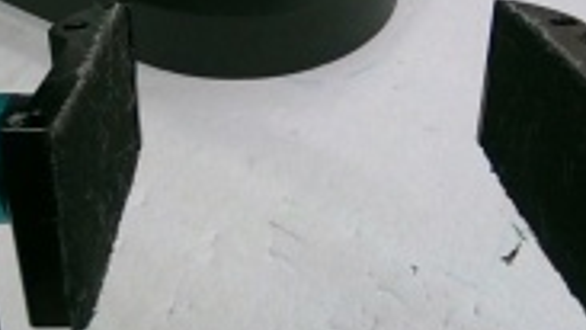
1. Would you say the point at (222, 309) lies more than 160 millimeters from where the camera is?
Yes.
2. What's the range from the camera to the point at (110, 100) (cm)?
Approximately 10.2 centimeters.
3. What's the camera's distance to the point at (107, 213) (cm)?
Approximately 10.0 centimeters.
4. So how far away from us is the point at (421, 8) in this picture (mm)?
Approximately 315 millimeters.
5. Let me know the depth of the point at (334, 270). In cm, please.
Approximately 21.5 centimeters.
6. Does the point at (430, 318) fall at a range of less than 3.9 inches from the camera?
No.
